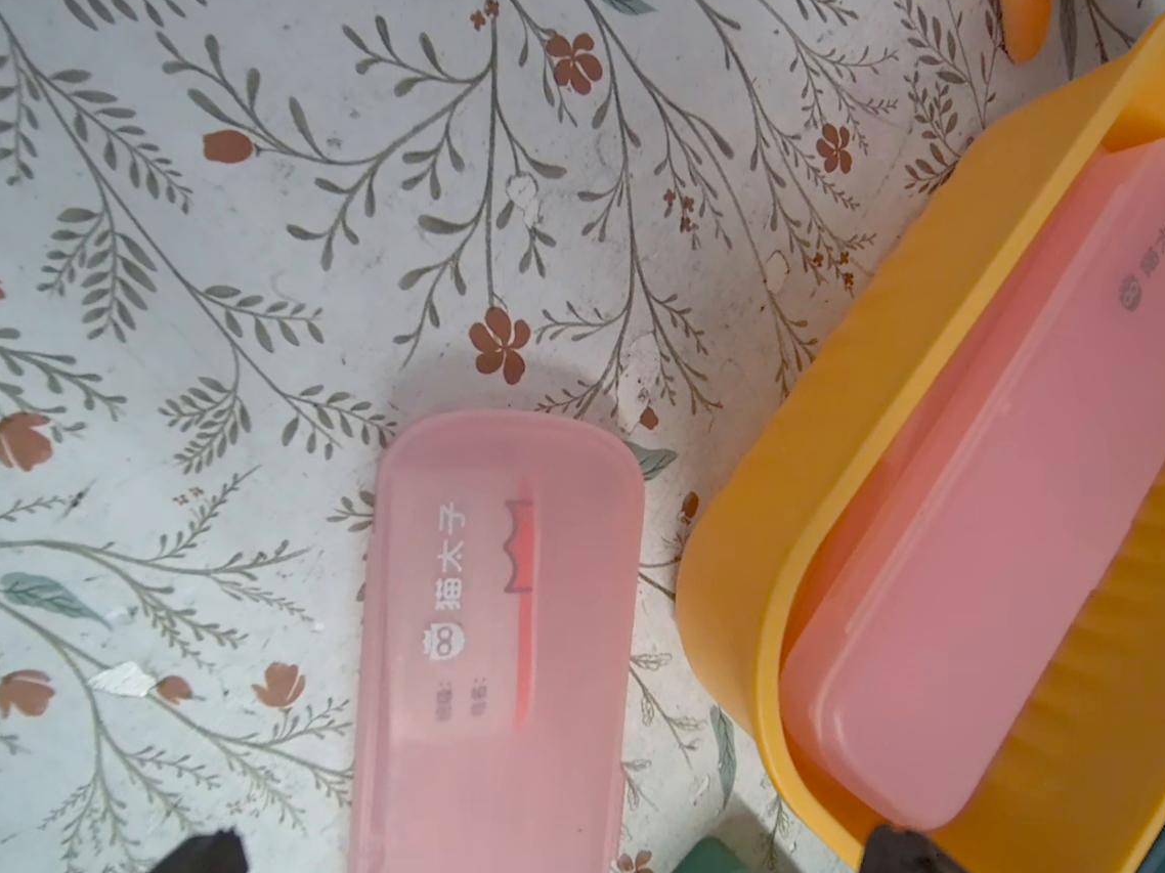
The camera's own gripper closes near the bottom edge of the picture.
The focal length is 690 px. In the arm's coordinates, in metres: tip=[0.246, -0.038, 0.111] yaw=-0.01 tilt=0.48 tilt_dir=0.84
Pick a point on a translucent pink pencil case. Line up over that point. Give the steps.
Translucent pink pencil case: at (487, 725)
Where the gripper would land: (462, 653)
Gap right in the image ≈ 0.006 m
Gap up in the image ≈ -0.019 m
Image right, in the arm's axes = (cos(yaw), sin(yaw)) = (cos(-0.01), sin(-0.01)) = (1.000, -0.010)
Image up, in the arm's axes = (-sin(yaw), cos(yaw)) = (0.010, 1.000)
Move = gap right × image right + gap up × image up = 0.006 × (1.000, -0.010) + (-0.019) × (0.010, 1.000) = (0.006, -0.019) m
New position = tip + move = (0.246, -0.038) + (0.006, -0.019) = (0.252, -0.057) m
Distance to move = √(0.006² + (-0.019)²) = 0.01992 m
Lined up before moving (within 0.02 m)? 0.01992 < 0.02, so yes
